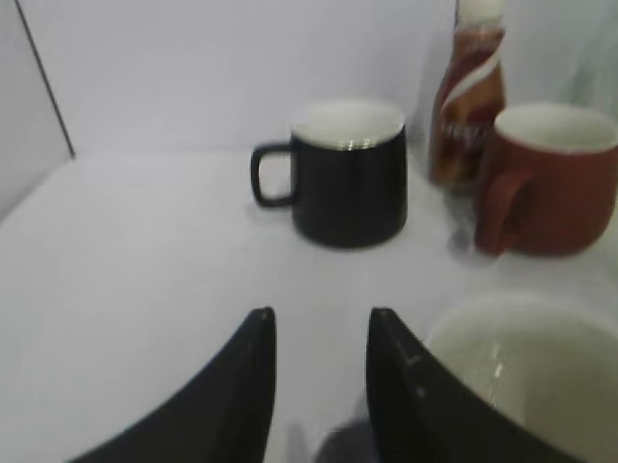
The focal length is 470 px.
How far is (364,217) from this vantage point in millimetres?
330

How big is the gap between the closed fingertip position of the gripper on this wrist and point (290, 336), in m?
0.161

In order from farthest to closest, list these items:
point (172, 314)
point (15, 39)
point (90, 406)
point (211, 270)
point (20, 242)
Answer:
point (15, 39) → point (20, 242) → point (211, 270) → point (172, 314) → point (90, 406)

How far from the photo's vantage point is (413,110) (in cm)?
48.1

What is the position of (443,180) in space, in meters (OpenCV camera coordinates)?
(0.115, -0.029, 0.407)

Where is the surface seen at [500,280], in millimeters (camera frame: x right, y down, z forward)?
(125, 42, 311)

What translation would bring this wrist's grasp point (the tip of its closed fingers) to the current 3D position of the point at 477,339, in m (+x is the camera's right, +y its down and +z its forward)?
(0.063, 0.013, 0.066)

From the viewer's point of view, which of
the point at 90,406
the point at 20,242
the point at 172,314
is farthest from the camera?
the point at 20,242

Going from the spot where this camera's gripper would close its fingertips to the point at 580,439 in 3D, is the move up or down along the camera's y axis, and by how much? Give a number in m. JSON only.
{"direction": "down", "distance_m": 0.043}

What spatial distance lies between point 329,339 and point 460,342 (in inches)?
4.10

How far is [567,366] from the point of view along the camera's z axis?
0.178 m

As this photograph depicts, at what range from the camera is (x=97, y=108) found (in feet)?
1.565

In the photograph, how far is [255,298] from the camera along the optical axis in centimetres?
30.5

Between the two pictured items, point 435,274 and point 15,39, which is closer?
point 435,274

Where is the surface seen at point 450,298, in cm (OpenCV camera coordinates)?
(8.8, 5.2, 29.9)

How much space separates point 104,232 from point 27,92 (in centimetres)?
17.4

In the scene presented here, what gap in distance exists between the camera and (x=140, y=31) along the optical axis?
1.438 feet

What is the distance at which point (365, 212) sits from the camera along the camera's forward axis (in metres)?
0.328

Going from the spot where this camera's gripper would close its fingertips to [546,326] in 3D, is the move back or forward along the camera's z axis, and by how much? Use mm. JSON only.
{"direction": "forward", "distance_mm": 64}

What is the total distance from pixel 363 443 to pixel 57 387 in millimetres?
162

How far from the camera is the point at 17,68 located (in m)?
0.429

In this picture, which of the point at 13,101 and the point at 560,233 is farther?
the point at 13,101

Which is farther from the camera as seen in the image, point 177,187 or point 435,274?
point 177,187

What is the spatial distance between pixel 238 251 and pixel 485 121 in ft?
0.704

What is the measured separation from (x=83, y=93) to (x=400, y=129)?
32.4 centimetres

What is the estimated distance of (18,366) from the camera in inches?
10.48

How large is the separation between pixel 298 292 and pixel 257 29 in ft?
0.855
